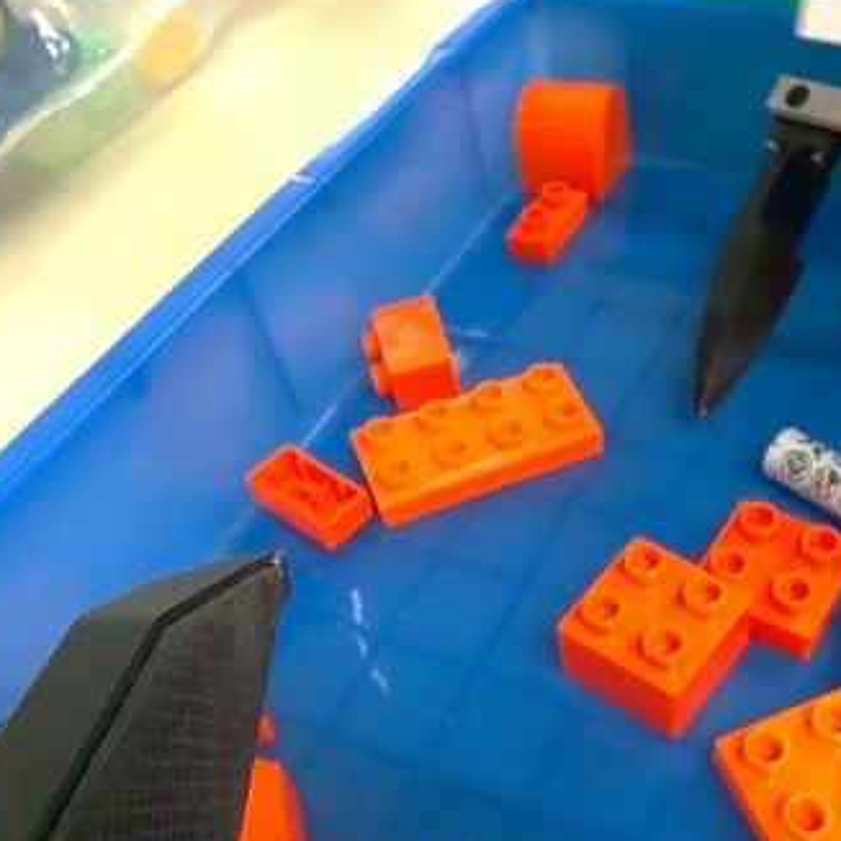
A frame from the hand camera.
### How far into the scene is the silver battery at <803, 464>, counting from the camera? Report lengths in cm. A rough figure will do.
24 cm

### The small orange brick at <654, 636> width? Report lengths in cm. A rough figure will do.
3 cm

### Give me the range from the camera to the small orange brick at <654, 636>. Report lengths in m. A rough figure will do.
0.20 m

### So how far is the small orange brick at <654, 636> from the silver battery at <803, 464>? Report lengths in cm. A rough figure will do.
6 cm

